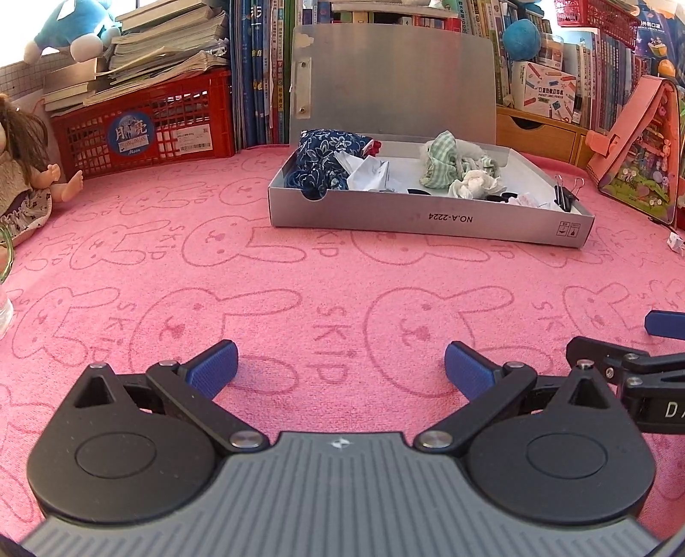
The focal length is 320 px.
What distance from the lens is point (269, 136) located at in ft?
1.501

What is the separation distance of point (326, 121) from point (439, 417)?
1.357 feet

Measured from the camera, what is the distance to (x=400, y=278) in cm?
20.6

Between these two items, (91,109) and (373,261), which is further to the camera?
(91,109)

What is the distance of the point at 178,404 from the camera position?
6.9cm

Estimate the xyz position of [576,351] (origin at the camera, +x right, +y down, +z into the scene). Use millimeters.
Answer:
(119, 42, 127)

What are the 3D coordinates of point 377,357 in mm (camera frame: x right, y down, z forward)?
(18, 44, 156)

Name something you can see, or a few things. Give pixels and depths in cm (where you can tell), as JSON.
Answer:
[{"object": "red crate", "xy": [146, 124], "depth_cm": 40.8}, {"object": "doll", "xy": [26, 172]}]

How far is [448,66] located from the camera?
0.396 m

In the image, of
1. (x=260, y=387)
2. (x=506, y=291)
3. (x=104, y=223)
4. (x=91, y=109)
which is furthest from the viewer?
(x=91, y=109)

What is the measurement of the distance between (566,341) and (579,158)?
1.637 feet

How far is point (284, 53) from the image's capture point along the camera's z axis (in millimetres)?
403

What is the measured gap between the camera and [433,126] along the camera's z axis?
0.432m

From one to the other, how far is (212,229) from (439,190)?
229mm

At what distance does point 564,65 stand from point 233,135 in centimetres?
60.9

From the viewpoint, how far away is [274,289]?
197 mm

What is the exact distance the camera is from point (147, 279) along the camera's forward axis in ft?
0.661

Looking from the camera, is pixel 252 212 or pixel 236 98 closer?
pixel 252 212
